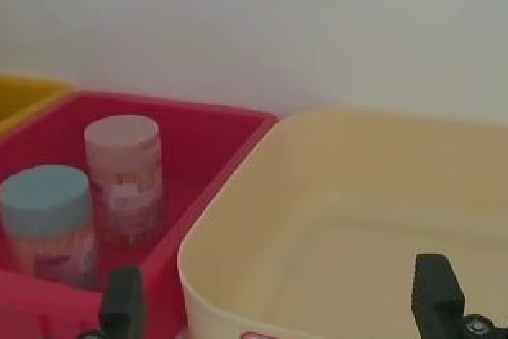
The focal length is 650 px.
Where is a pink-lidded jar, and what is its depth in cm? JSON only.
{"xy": [125, 166], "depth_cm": 41.4}
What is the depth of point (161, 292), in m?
0.317
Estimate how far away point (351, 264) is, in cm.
43.2
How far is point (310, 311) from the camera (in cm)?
39.2
